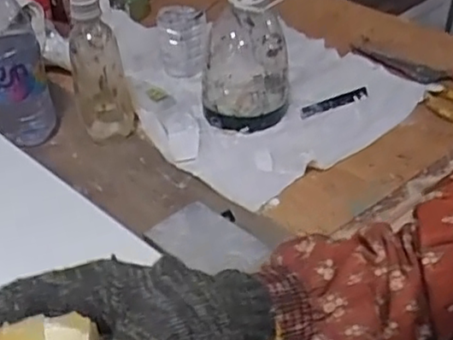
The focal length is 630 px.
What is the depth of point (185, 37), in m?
0.798
